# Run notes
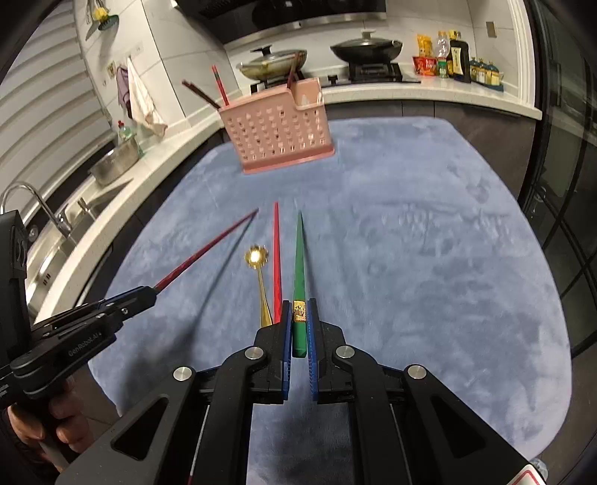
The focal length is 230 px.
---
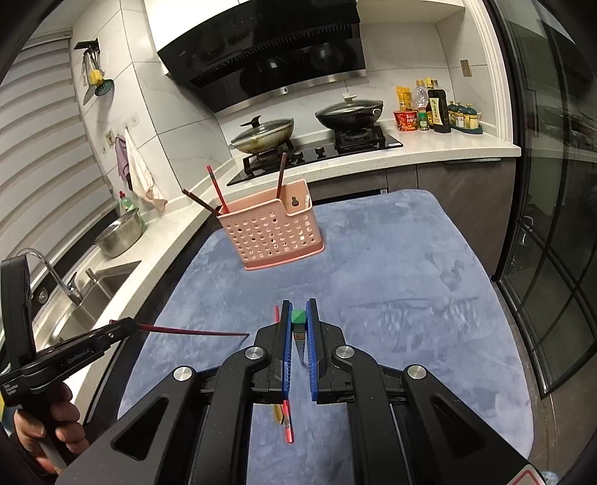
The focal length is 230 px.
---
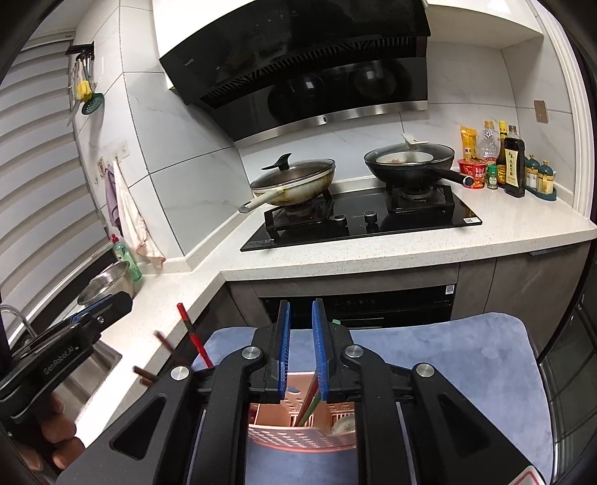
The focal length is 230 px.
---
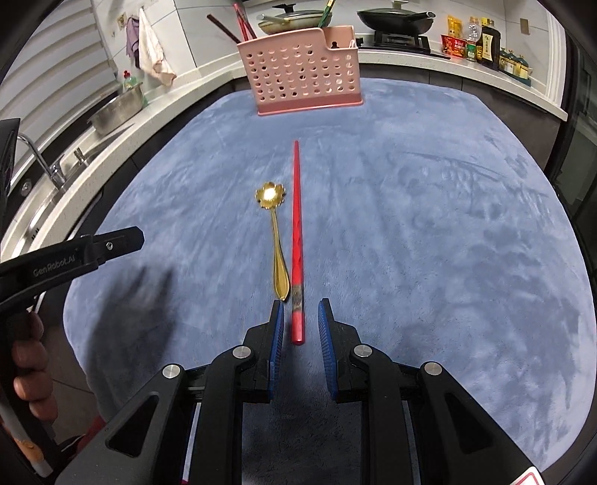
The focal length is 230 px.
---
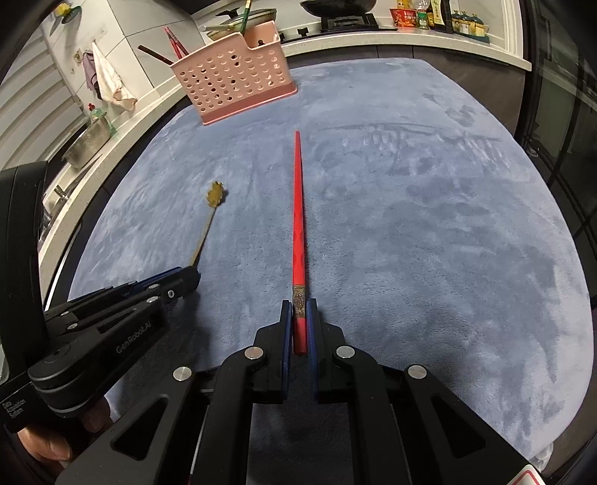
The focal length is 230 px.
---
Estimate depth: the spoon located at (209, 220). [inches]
8.2 inches
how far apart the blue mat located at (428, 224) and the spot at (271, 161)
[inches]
6.6 inches
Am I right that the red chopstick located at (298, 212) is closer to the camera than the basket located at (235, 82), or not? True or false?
true
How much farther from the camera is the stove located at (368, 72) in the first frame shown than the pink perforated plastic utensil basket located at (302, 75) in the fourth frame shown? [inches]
17.9 inches
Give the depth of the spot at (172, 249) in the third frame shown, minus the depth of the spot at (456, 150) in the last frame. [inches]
21.4 inches
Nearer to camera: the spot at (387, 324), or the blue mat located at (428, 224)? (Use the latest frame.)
the spot at (387, 324)
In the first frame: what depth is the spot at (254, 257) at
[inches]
10.6 inches
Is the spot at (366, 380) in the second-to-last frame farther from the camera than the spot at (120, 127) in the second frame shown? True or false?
false
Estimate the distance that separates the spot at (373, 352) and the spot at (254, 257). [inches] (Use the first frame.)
6.6 inches
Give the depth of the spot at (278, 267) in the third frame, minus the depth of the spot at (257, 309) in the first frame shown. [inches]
15.1 inches
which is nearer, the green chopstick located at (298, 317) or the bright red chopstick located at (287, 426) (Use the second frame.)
the green chopstick
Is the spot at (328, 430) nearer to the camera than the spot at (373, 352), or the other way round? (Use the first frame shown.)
the spot at (328, 430)
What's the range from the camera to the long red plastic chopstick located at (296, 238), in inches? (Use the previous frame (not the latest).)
7.2 inches
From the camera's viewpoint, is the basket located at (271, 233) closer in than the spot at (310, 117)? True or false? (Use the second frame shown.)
true
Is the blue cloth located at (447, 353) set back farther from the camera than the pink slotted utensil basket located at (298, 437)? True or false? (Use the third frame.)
true
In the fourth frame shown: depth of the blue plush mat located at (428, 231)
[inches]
6.5 inches
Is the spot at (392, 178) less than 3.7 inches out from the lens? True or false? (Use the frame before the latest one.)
false
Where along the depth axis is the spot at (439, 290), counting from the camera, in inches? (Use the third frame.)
21.4 inches
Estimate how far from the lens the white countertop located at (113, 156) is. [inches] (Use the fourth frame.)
13.0 inches
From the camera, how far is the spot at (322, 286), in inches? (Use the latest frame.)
5.7 inches
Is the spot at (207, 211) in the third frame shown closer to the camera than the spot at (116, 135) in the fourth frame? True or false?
false
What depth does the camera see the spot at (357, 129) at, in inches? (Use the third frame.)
35.1 inches
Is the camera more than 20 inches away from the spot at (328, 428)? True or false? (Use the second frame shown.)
false
